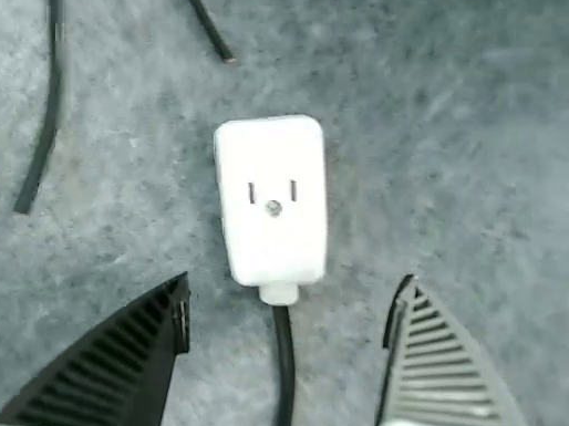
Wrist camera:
* **the plug at <270, 159> camera depth (inches):** 5.7
* **the plug at <270, 159> width, estimated (inches):** 1.2
* **the plug at <270, 159> size along longest axis (inches):** 2.3
